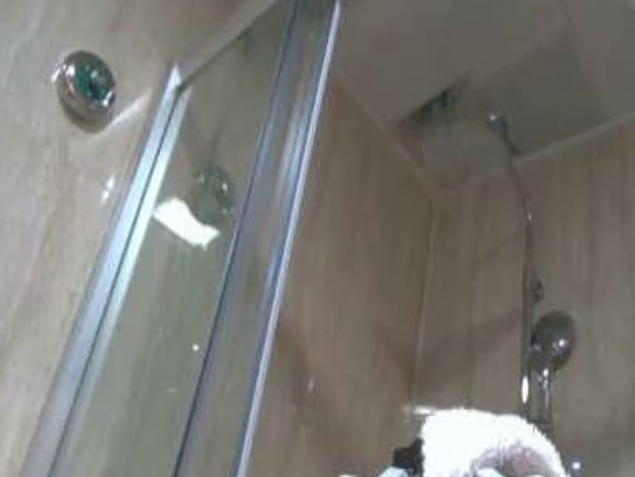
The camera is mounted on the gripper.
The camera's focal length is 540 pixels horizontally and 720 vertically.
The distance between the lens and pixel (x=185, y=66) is 1.10 m.
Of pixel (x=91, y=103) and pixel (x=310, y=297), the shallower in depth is pixel (x=91, y=103).
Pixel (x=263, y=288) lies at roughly 0.64 m from the camera.
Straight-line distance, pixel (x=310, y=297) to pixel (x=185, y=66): 0.45 m.
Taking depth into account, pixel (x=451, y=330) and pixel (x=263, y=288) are 0.88 m apart.
